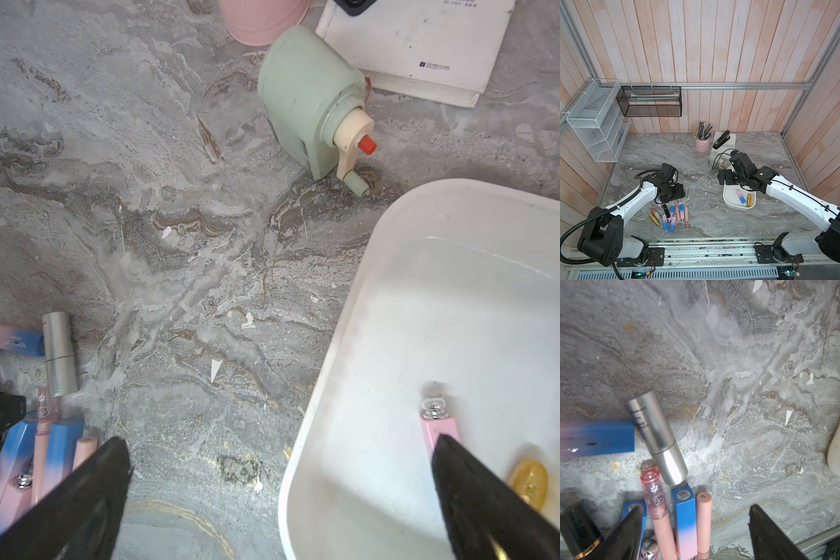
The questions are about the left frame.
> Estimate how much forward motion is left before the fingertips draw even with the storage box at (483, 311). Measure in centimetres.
14.0 cm
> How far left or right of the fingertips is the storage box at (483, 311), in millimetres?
149 mm right
